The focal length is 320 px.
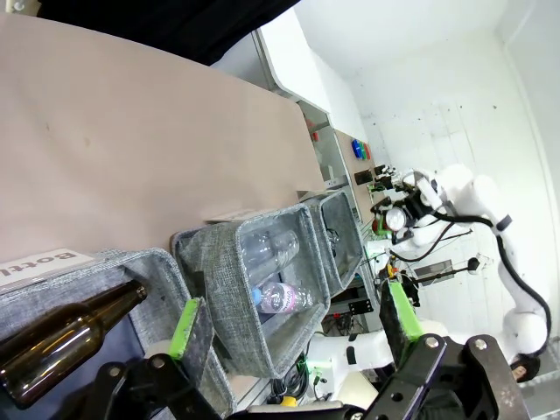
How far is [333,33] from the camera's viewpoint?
236.9 centimetres

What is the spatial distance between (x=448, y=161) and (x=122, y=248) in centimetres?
339.1

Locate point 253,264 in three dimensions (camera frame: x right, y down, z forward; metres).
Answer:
(-0.050, 0.090, 0.567)

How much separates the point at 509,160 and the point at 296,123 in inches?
115.19

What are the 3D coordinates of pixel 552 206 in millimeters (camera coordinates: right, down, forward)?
(2863, -83, 2462)

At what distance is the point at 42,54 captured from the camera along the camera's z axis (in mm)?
278

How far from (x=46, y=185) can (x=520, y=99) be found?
3.75 m

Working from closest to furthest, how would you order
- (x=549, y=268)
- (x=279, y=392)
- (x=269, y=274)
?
(x=269, y=274) < (x=279, y=392) < (x=549, y=268)

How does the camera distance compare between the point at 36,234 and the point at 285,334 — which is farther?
the point at 285,334

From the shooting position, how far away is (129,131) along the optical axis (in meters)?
0.40

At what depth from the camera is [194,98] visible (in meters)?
0.55

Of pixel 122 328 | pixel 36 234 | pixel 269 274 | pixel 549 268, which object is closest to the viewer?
pixel 36 234

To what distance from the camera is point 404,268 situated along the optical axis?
2.53 metres

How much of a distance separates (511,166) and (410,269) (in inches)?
64.16

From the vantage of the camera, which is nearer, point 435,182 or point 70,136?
point 70,136

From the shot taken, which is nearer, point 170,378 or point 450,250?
point 170,378

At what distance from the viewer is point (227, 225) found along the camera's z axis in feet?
1.33

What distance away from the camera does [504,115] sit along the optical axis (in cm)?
263.5

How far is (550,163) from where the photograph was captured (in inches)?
94.38

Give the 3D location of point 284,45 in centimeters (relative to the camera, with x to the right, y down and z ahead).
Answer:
(1.6, -68.1, 115.1)

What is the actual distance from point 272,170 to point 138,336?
513 mm

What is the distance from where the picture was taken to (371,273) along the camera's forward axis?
1.88 metres

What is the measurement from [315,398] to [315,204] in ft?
1.97
